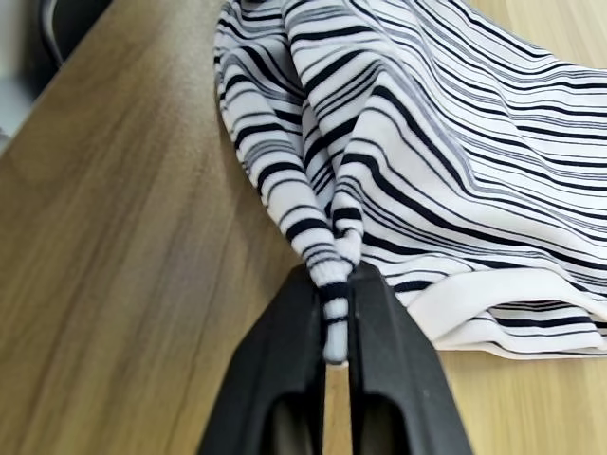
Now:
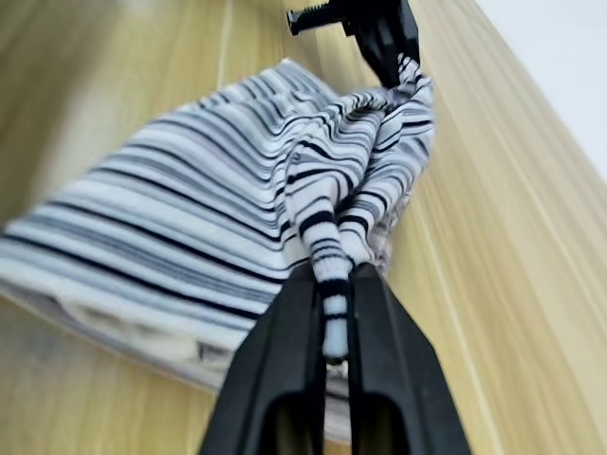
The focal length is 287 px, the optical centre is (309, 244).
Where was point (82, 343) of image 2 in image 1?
hidden
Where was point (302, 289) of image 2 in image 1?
on the gripper
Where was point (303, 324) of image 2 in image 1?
on the gripper
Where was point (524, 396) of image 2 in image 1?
out of view
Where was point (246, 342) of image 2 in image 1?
on the gripper
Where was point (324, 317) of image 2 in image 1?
on the gripper
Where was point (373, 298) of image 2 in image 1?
on the gripper
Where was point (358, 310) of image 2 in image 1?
on the gripper
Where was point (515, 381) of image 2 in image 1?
out of view
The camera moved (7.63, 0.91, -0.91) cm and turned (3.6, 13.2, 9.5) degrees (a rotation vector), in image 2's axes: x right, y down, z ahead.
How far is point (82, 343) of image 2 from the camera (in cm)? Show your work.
Match in image 1: hidden, so can't triangulate
Depth: about 11.1 cm
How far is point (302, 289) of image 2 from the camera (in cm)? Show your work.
Match in image 1: it moves with the camera, so can't triangulate
Depth: about 7.2 cm
